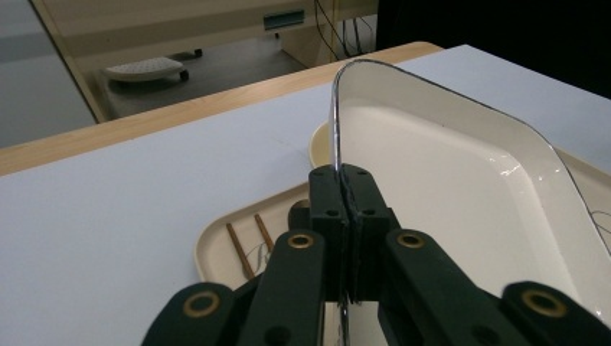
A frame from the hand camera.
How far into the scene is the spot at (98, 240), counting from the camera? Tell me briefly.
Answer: The z-distance from the camera to the spot at (98, 240) is 10.4 inches.
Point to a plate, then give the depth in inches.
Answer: (461, 188), 7.2 inches
